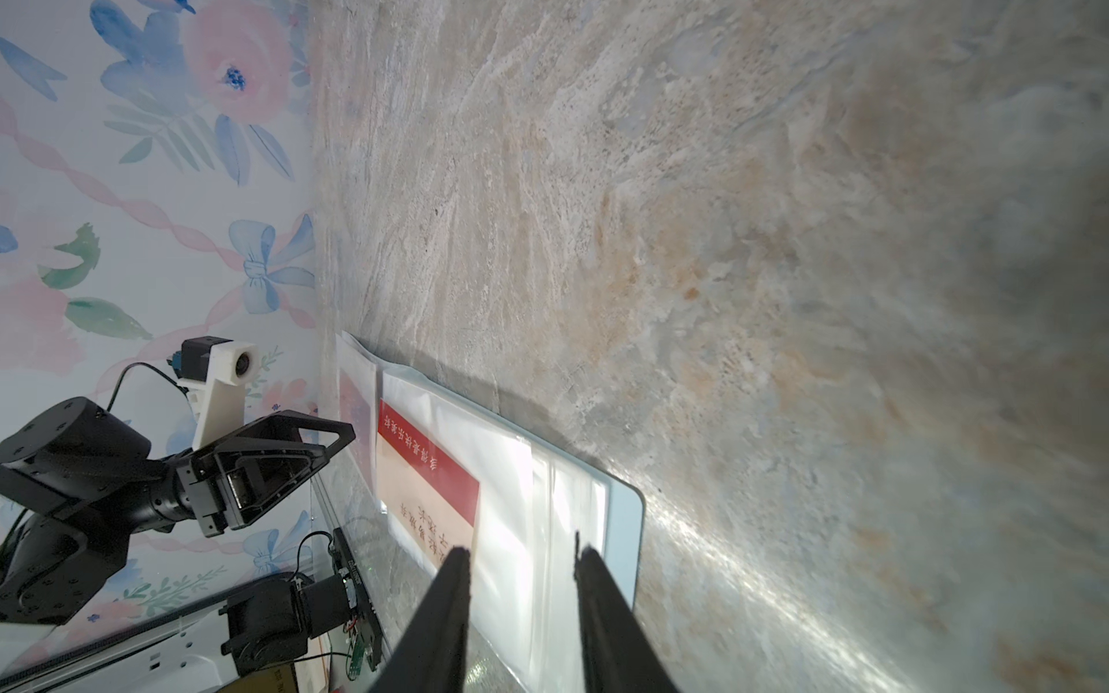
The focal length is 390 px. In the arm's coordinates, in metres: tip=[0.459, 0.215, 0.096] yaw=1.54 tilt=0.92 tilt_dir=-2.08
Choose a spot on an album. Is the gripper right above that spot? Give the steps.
Album: pixel (621, 522)
Where the gripper would land: (699, 474)
Gap right in the picture ≈ -0.035 m
Gap up in the picture ≈ -0.032 m
Picture right, in the arm's axes = (cos(yaw), sin(yaw)) = (cos(1.54), sin(1.54)) = (0.031, 1.000)
Picture up, in the arm's axes = (-sin(yaw), cos(yaw)) = (-1.000, 0.031)
Move = gap right × picture right + gap up × picture up = -0.035 × (0.031, 1.000) + (-0.032) × (-1.000, 0.031) = (0.031, -0.036) m
Target = tip + move = (0.459, 0.215) + (0.031, -0.036) = (0.490, 0.179) m
Distance to move = √(0.031² + (-0.036)²) = 0.048 m
Lined up (within 0.02 m)? 0.048 ≥ 0.02, so no
